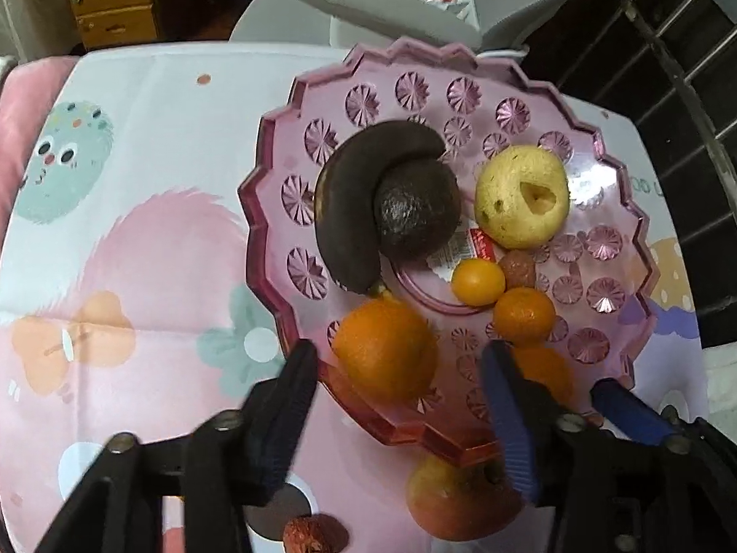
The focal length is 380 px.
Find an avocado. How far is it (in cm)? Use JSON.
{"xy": [415, 211], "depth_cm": 21.0}
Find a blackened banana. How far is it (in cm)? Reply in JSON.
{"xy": [342, 211], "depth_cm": 19.5}
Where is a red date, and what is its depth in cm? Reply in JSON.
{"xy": [308, 540], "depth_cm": 15.4}
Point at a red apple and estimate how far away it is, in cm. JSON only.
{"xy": [458, 501], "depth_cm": 15.6}
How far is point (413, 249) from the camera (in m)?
0.219
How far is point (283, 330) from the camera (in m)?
0.152
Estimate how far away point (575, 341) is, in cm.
22.4
